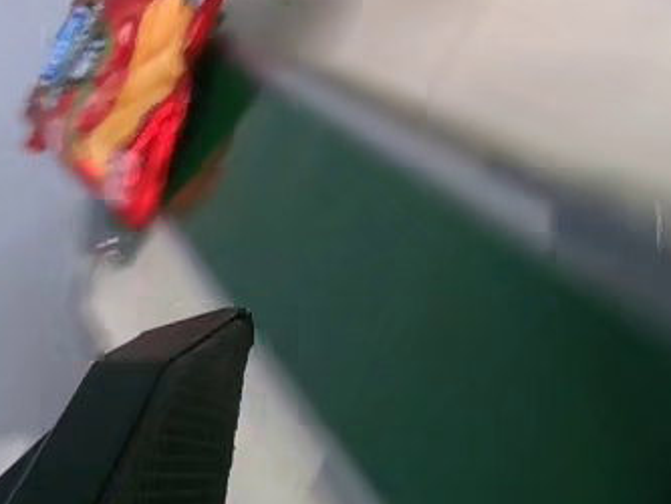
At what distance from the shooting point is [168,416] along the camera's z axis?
0.245 feet

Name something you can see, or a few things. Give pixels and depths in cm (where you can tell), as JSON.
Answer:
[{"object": "belt", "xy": [450, 386]}, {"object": "red bag", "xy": [127, 79], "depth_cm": 49.0}]

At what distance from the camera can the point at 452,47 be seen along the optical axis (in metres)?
0.369

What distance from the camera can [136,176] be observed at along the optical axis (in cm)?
47.2

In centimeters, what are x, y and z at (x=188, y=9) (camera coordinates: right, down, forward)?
(-8.0, -13.5, 45.5)

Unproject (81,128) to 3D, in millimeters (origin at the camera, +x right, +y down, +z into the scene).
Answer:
(-156, -77, 516)

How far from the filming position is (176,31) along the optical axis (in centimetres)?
46.1

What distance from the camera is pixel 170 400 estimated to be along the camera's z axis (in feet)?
0.249

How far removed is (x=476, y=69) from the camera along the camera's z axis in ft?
1.143

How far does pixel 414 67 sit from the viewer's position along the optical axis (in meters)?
0.388

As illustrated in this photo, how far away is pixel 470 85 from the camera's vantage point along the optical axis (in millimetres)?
345
